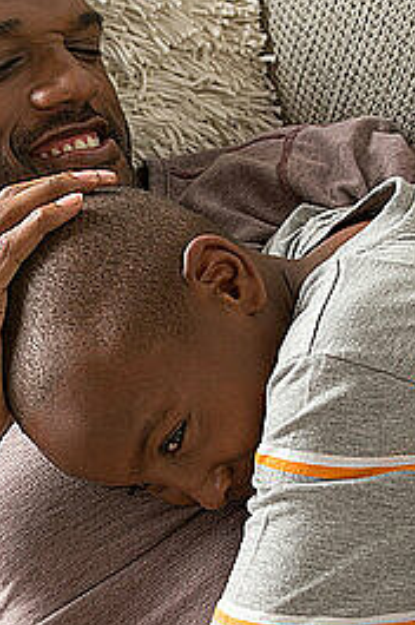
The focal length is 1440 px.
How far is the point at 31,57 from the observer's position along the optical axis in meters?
1.19

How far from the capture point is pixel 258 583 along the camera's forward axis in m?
0.88

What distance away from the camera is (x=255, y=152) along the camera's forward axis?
4.30ft

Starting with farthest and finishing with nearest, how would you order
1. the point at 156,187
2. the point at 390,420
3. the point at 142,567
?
the point at 156,187 > the point at 142,567 > the point at 390,420

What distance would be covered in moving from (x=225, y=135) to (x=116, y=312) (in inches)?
21.9

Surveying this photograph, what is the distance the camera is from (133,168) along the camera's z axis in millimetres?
1311

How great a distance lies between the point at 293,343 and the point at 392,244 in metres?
0.10

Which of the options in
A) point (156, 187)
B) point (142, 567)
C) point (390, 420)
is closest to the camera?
point (390, 420)

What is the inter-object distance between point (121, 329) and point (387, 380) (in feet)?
0.55

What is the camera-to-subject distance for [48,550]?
3.60ft

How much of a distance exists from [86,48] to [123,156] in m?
0.10

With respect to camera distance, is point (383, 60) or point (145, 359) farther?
point (383, 60)

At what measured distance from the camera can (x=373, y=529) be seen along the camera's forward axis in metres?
0.87

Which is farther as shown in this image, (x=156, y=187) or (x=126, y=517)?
(x=156, y=187)

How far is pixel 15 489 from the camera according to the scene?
1126 mm

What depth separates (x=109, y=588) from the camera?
3.52 feet

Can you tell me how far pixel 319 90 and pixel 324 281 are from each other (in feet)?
1.64

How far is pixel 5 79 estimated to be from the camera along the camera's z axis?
1179 millimetres

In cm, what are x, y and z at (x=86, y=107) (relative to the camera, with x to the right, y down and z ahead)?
(-10, -17, 120)

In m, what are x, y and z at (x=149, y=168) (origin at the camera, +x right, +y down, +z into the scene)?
(-0.05, -0.13, 1.31)

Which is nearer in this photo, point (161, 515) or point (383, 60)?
point (161, 515)

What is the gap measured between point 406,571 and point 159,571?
25 cm

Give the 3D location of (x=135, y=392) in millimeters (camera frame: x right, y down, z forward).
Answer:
(-45, 50, 906)
